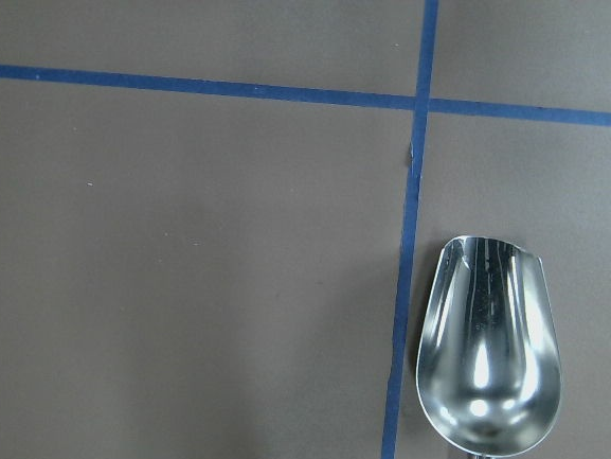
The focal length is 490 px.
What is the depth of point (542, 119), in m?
0.358
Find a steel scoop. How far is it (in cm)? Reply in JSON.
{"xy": [486, 350], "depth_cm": 34.6}
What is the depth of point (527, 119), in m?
0.358
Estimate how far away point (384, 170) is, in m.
0.361
